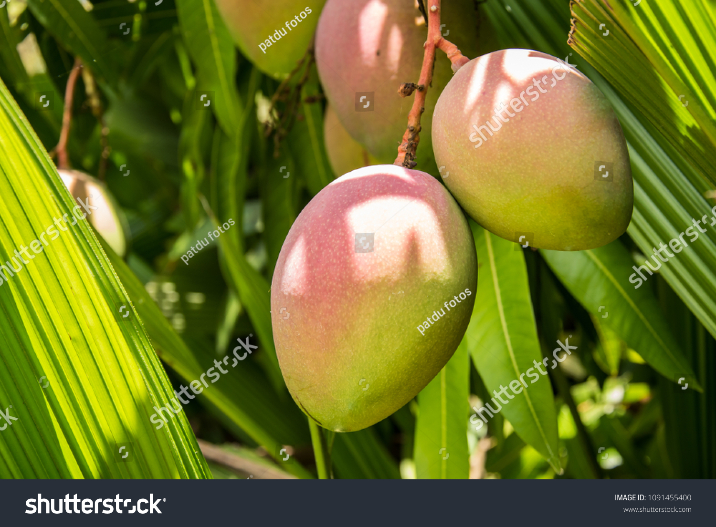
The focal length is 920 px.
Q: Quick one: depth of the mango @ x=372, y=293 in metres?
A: 0.367 meters
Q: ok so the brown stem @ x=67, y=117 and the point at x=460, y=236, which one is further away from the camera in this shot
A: The brown stem @ x=67, y=117
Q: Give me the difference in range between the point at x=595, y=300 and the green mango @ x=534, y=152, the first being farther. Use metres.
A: 0.172 meters
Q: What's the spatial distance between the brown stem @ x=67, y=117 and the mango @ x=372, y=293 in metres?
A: 0.439 meters
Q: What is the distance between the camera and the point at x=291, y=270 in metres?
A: 0.386 meters
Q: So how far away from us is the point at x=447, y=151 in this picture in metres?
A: 0.398 meters
